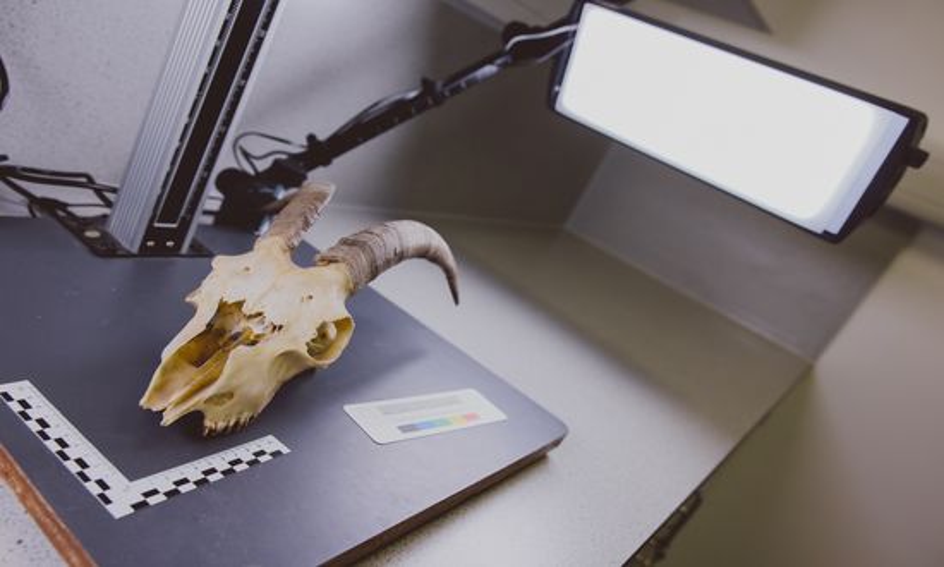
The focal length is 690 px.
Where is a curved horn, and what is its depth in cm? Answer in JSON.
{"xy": [390, 251], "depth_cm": 43.7}
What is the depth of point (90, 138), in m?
0.565
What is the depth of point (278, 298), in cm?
38.0
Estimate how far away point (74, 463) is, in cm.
32.3
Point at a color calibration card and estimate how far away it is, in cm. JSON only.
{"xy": [423, 414], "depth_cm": 46.8}
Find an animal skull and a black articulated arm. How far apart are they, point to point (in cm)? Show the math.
Animal skull: at (275, 313), depth ≈ 37.4 cm
Black articulated arm: at (378, 122), depth ≈ 61.7 cm
Gap in the image plane ≈ 16.2 cm
Depth gap = 61.7 − 37.4 = 24.3 cm
Total distance = √(gap in the image plane² + depth gap²) = √(16.2² + 24.3²) = 29.2 cm
